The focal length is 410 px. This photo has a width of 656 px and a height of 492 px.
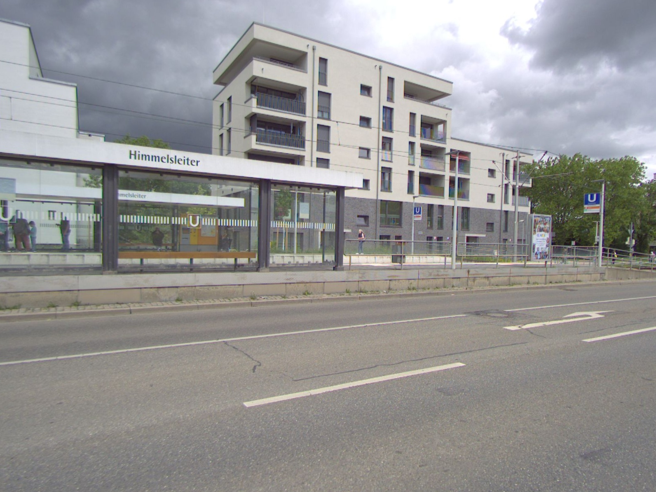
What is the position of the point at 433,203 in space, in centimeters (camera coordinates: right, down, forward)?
(1148, -443, 4427)

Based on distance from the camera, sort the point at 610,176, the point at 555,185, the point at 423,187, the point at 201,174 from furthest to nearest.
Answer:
the point at 555,185
the point at 610,176
the point at 423,187
the point at 201,174

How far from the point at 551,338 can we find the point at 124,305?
27.8ft

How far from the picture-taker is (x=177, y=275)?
9.42 meters

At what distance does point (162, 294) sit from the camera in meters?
9.26

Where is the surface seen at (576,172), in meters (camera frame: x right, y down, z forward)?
(42.57, -12.08, 70.16)

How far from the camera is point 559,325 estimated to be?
8.12 metres

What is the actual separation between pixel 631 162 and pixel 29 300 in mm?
82308

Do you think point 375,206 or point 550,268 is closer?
point 550,268

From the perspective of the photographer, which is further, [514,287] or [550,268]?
[550,268]

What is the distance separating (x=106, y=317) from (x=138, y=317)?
24.4 inches

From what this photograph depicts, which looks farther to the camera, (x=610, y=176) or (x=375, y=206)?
(x=610, y=176)

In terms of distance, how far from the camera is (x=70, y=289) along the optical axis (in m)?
8.31

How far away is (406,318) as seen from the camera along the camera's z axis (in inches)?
333

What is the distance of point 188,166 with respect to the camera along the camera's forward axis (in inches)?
369

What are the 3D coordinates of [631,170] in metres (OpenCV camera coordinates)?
(49.17, -11.70, 66.34)

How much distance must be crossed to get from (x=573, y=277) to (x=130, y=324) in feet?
59.6

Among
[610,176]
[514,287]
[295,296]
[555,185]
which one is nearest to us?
[295,296]

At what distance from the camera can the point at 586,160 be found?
7093cm

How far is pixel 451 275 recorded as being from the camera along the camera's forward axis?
46.8 feet

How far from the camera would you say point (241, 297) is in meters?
10.1

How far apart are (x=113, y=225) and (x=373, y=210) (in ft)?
107

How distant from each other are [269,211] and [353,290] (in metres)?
3.41
